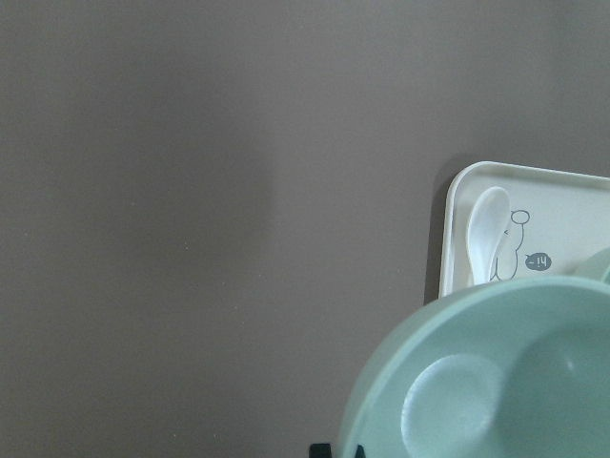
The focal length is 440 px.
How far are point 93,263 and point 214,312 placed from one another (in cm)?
8.6

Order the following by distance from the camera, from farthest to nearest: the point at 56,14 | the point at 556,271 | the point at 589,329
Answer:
1. the point at 556,271
2. the point at 56,14
3. the point at 589,329

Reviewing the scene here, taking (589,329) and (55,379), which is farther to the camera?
(55,379)

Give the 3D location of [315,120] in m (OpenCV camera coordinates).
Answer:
(0.008, -0.082, 0.329)

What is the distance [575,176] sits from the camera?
0.40 metres

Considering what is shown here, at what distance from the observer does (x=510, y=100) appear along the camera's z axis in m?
0.38

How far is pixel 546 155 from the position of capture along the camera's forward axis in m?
0.39

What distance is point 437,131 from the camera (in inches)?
14.16

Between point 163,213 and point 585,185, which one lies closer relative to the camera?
point 163,213

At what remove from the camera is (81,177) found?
28.5 centimetres

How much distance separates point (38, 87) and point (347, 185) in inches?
8.48

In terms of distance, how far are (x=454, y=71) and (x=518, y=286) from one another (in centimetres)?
24.1

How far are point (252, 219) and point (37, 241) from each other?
0.14 metres

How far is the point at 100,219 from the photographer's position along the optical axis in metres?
0.29

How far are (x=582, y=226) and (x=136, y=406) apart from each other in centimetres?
40.3

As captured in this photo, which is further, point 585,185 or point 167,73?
point 585,185

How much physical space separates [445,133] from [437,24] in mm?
87

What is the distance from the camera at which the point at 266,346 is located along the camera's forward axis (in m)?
0.32

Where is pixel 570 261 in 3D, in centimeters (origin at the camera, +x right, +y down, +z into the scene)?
(24.1, 2.8, 40.3)

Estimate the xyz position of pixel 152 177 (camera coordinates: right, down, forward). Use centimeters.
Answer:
(-10.2, -3.6, 29.8)

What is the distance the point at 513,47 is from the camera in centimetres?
37.8

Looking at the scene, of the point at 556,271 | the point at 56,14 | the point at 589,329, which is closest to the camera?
the point at 589,329

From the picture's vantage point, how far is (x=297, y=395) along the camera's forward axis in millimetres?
333
